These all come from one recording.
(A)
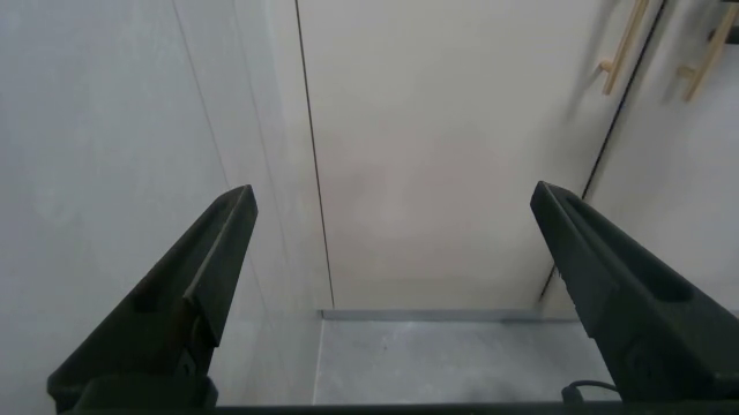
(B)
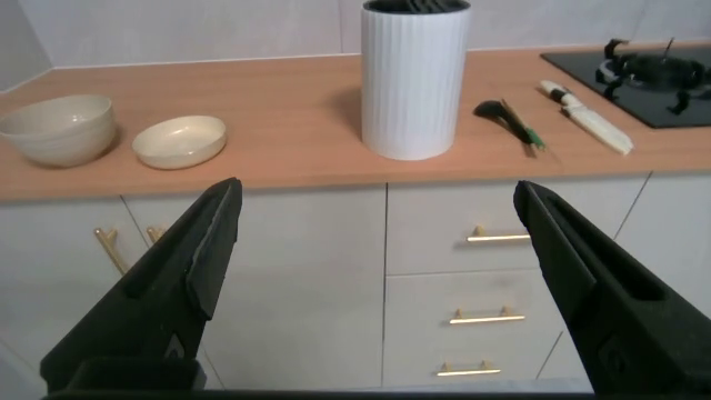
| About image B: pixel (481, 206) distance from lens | 529 millimeters |
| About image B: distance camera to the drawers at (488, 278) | 634 millimeters |
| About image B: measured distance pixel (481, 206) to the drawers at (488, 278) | 172 millimeters |
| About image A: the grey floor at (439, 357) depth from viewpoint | 759 millimeters |
